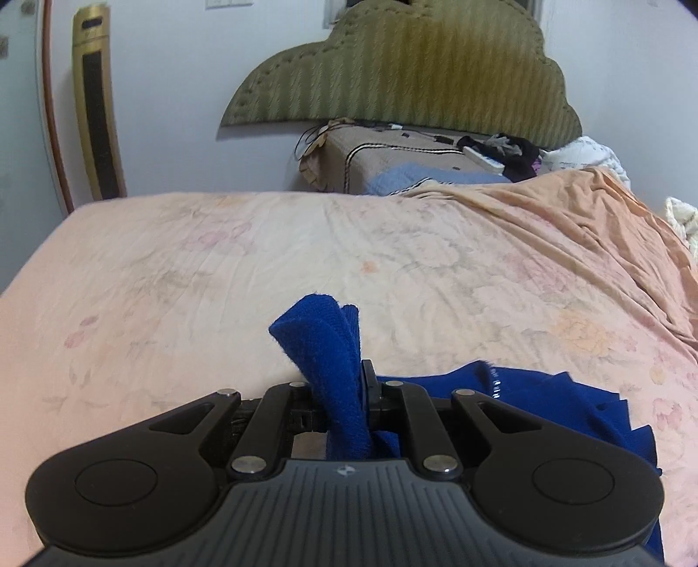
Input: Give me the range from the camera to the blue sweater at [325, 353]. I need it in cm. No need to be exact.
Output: 10 cm
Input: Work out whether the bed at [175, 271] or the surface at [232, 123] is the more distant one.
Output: the surface at [232, 123]
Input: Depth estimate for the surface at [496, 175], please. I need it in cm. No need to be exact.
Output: 96 cm
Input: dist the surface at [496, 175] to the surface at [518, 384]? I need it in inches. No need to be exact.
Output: 35 in
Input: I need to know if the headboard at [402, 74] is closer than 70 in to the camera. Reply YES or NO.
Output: YES
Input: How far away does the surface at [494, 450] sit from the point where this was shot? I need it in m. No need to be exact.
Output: 0.06 m
